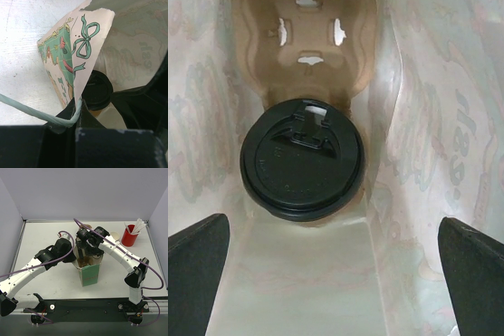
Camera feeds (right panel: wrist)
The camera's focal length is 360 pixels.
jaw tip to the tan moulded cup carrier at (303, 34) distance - 0.199 m
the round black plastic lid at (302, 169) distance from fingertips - 0.100 m
